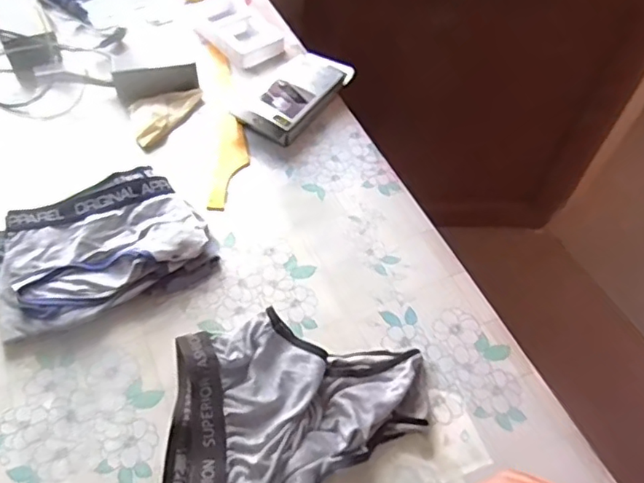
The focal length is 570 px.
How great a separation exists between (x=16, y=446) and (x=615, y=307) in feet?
5.581

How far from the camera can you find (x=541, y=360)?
1.804m

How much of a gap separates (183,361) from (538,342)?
1466mm

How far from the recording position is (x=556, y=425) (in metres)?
0.633

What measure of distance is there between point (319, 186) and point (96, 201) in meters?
0.303

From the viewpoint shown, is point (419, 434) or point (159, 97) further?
point (159, 97)

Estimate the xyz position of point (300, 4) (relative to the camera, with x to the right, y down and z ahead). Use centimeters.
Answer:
(-4.9, -53.6, 127.7)

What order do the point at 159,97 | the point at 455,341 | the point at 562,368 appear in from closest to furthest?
the point at 455,341 < the point at 159,97 < the point at 562,368

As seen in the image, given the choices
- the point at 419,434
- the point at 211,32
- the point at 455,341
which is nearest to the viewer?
the point at 419,434

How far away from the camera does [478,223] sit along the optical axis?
1.854m

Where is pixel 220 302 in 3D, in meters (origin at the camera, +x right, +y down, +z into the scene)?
(-0.125, 0.075, 0.699)

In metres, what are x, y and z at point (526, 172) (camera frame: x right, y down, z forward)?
(0.612, -0.208, 1.719)

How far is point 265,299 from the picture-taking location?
704 millimetres

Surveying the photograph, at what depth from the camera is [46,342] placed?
65.0 centimetres

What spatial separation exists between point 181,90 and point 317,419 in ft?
1.896

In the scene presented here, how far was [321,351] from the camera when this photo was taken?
2.077 ft

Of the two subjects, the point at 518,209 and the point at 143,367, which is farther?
the point at 518,209

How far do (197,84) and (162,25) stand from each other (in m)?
0.211

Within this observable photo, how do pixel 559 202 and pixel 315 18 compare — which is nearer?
pixel 315 18

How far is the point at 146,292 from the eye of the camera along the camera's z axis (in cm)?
69.0

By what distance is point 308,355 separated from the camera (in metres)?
0.621

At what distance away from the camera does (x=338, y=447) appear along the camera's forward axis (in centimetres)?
57.9

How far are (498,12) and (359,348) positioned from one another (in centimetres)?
100.0
